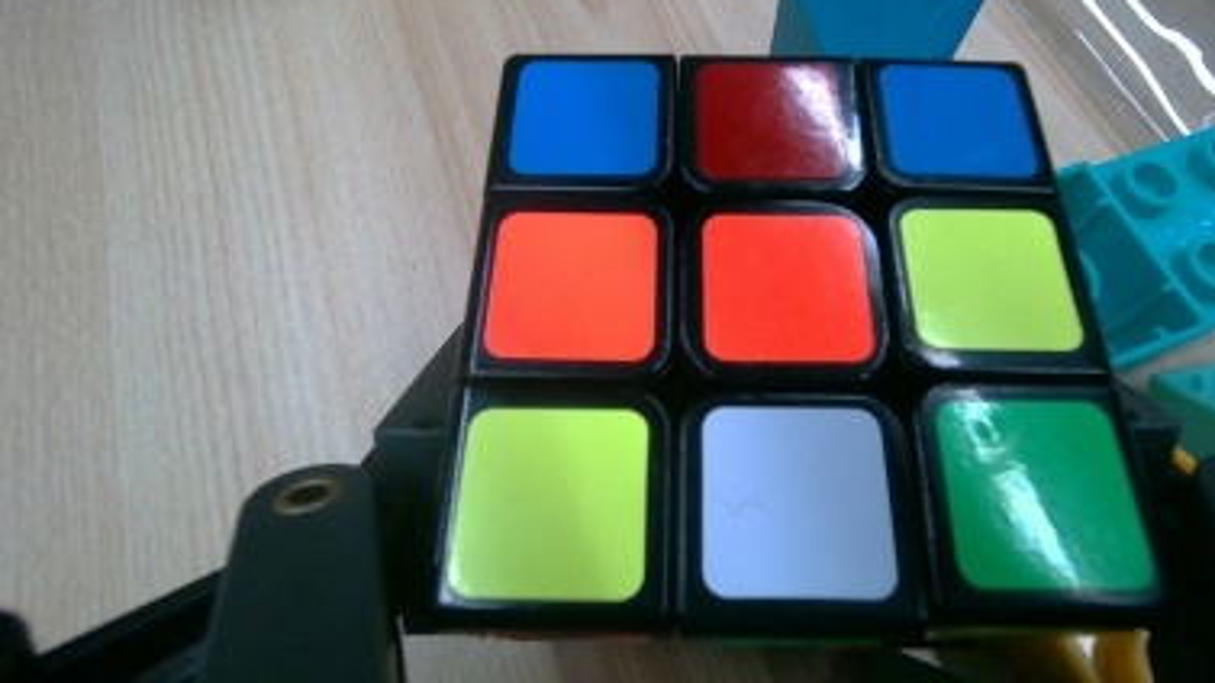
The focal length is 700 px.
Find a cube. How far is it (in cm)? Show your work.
Pixel: (797, 336)
Opposite edges: (464, 343), (1105, 355)
Apparent span = sqrt((1105 - 464)^2 + (355 - 343)^2) = 641 px
Actual span: about 6.3 cm
Depth = focal length * actual span / apparent span = 700 * 6.3 / 641 = 6.9 cm
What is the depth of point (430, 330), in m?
0.122
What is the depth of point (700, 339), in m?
0.069
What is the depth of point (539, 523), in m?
0.062
